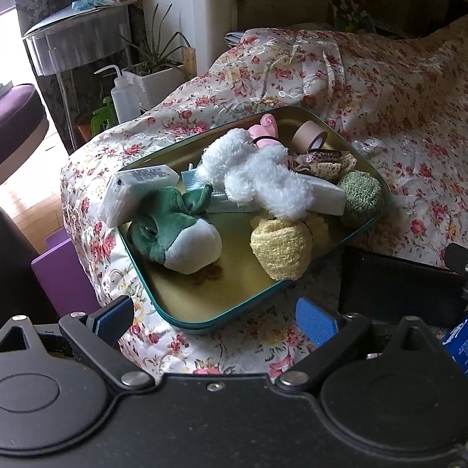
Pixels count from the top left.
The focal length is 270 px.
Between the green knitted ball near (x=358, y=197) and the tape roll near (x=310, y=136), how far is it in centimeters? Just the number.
10.1
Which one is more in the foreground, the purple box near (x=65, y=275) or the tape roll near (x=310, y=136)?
tape roll
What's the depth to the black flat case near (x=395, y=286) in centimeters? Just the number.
20.9
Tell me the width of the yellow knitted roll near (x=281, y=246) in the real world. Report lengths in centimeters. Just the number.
4.9
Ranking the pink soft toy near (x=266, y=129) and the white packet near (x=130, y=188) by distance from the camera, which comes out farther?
pink soft toy
